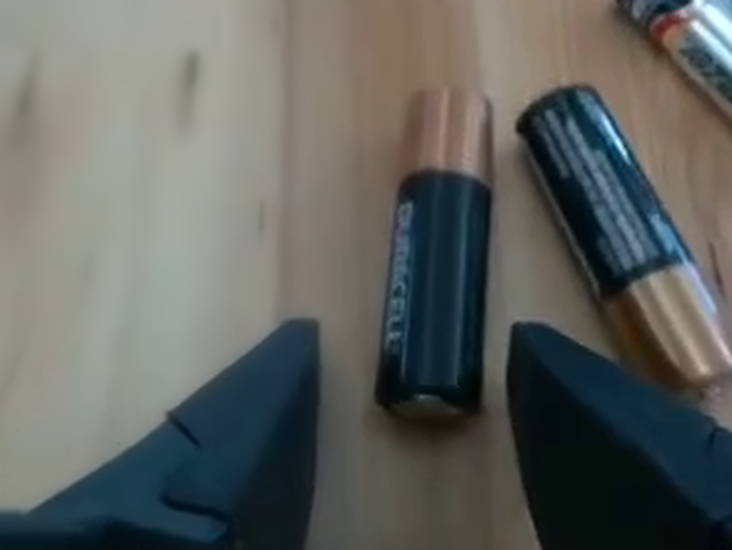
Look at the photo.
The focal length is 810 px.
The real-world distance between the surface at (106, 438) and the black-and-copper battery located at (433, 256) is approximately 2 inches.
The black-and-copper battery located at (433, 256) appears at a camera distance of 4 inches.
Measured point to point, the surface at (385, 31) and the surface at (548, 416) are 3 inches apart.
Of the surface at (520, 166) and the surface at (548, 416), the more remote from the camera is the surface at (520, 166).
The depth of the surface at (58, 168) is 5 inches.
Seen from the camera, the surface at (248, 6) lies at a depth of 6 inches.
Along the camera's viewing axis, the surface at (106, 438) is 4 inches out.
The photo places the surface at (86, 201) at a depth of 5 inches.
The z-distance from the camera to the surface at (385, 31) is 6 inches.
